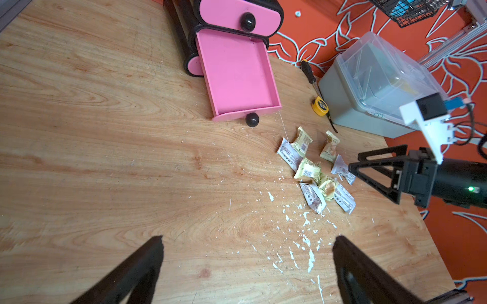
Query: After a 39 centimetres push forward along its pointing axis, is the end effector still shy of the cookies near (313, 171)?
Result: No
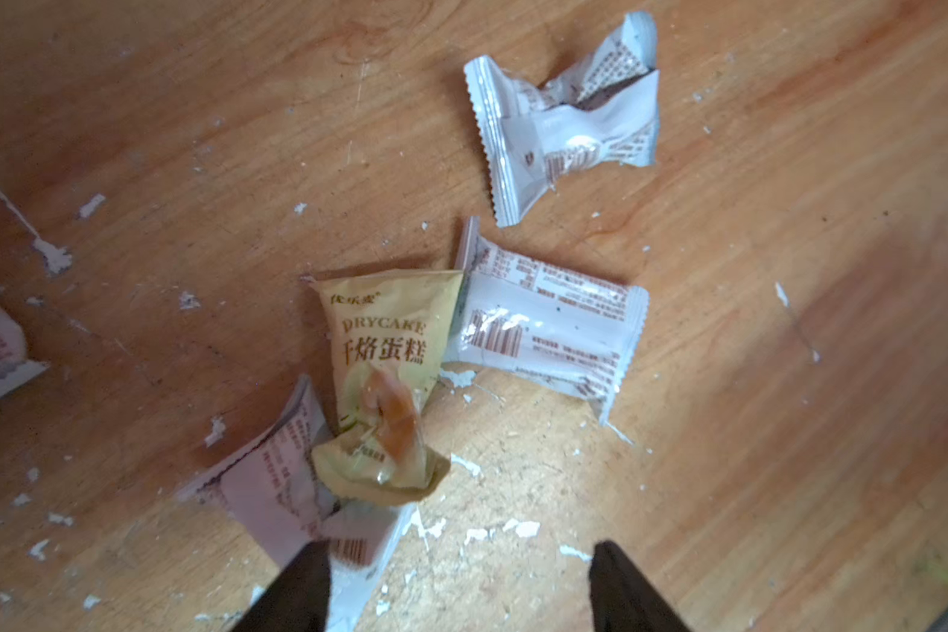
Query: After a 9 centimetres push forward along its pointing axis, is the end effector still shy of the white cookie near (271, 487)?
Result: No
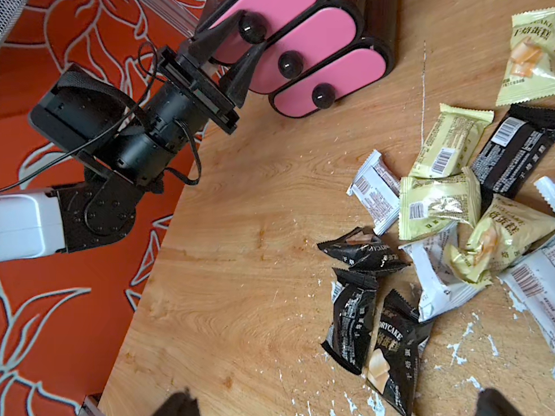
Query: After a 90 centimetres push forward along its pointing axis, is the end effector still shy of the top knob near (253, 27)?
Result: No
